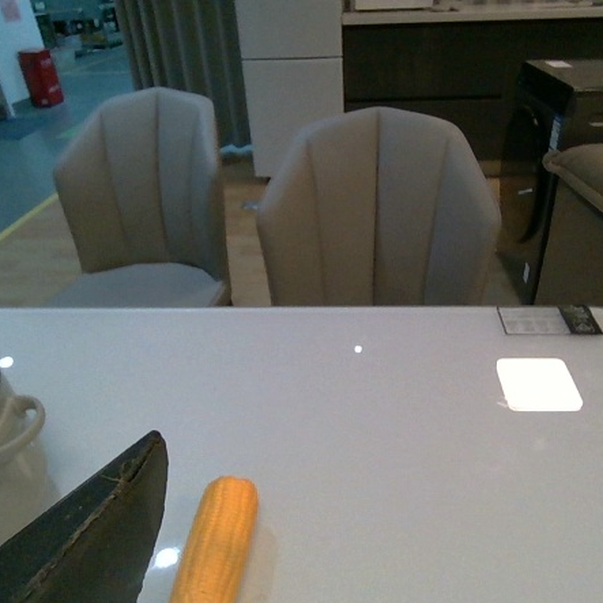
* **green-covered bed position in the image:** not visible
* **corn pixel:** column 211, row 558
